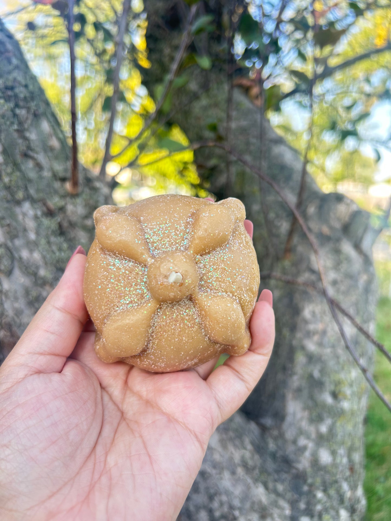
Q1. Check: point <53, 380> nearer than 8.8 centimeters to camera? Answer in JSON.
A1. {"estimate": false}

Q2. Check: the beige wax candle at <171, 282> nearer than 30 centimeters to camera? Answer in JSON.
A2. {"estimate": true}

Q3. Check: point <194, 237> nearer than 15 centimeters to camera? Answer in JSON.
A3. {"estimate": false}

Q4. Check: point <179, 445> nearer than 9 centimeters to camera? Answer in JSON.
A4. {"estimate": false}

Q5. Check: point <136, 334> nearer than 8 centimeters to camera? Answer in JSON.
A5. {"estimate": false}

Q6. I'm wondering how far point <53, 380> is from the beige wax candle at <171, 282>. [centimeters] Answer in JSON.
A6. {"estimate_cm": 6.6}

